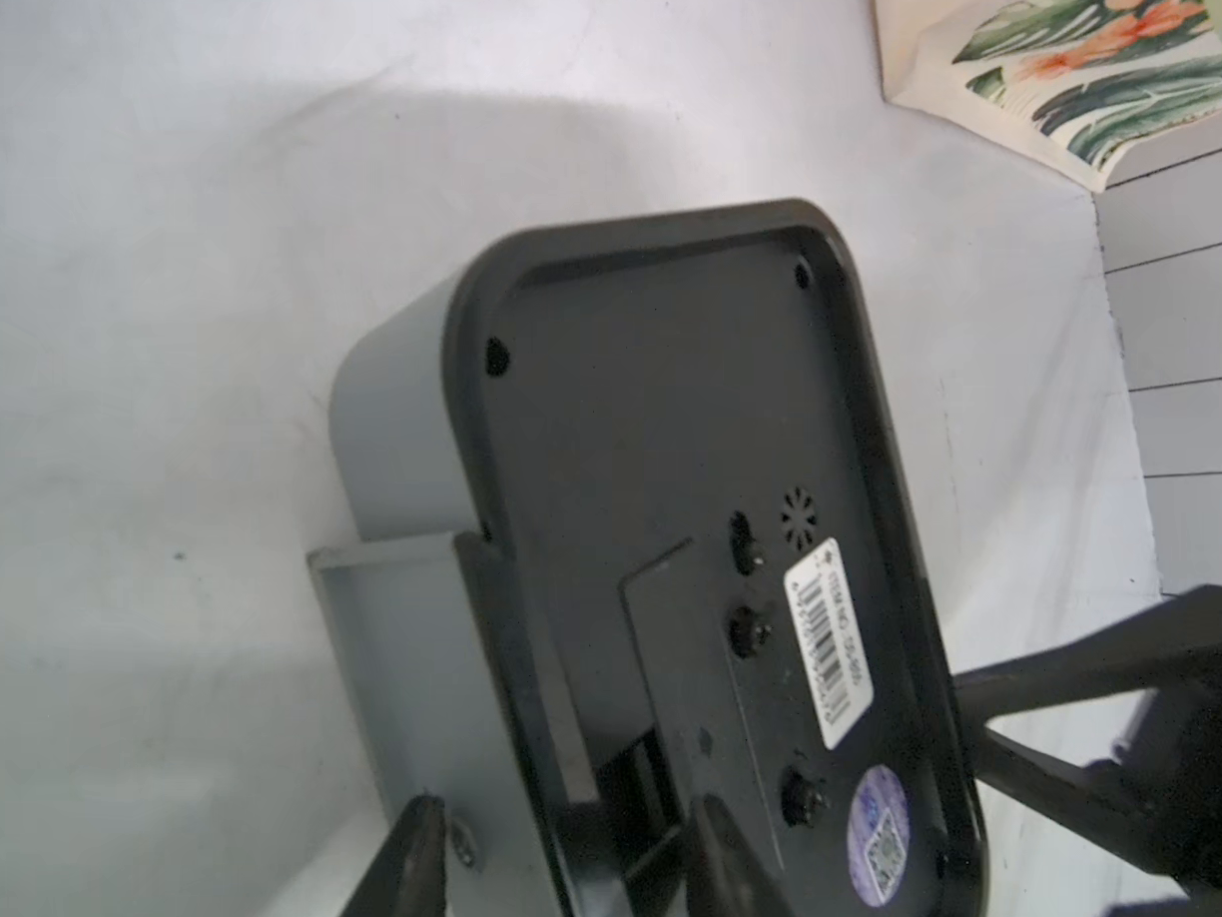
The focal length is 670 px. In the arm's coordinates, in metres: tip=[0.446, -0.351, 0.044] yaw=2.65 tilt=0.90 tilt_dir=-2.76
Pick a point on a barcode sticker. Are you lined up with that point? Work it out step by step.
Barcode sticker: at (819, 580)
Where the gripper would land if lowered straight down: (550, 824)
Gap right in the image ≈ 0.055 m
Gap up in the image ≈ 0.032 m
Image right, in the arm's axes = (cos(yaw), sin(yaw)) = (cos(2.65), sin(2.65)) = (-0.882, 0.472)
Image up, in the arm's axes = (-sin(yaw), cos(yaw)) = (-0.472, -0.882)
Move = gap right * image right + gap up * image up = 0.055 * (-0.882, 0.472) + 0.032 * (-0.472, -0.882) = (-0.064, -0.002) m
Goal = tip + move = (0.446, -0.351) + (-0.064, -0.002) = (0.382, -0.353) m
Length of the move = sqrt((-0.064)^2 + (-0.002)^2) = 0.064 m
Lined up (within 0.02 m)? 0.064 >= 0.02, so no
